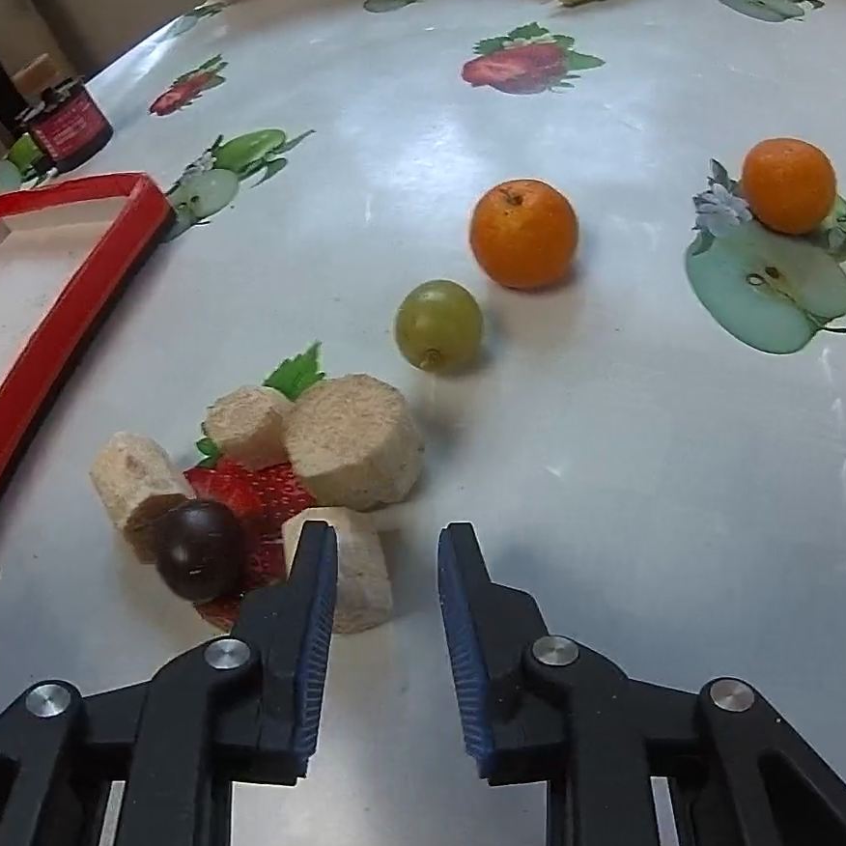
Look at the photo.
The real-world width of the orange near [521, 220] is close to 3.4 cm.
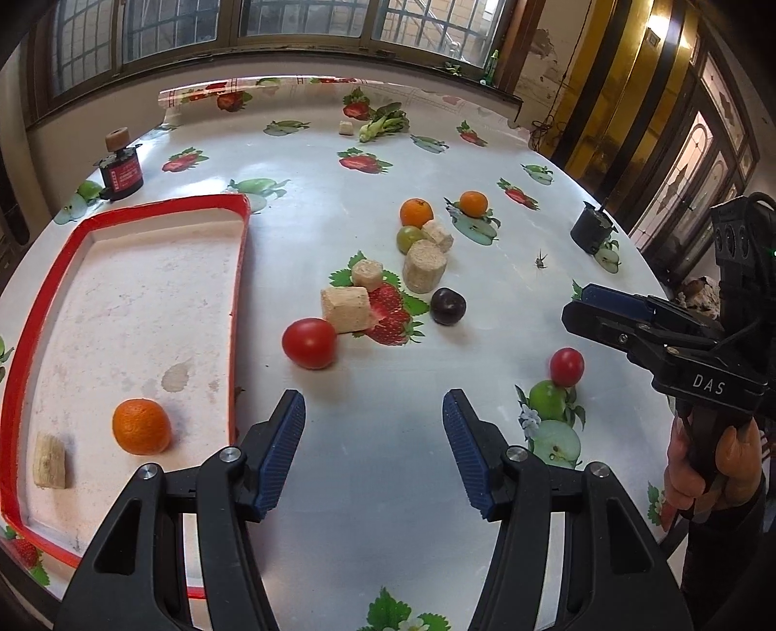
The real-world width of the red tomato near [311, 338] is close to 3.3 cm.
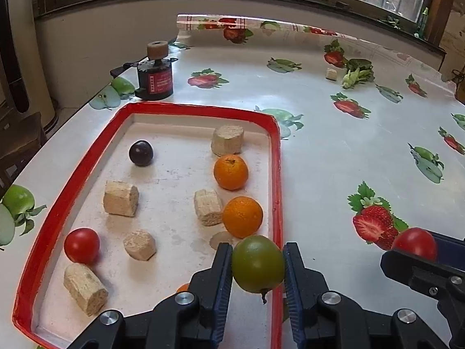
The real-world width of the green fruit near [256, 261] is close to 2.7 cm.
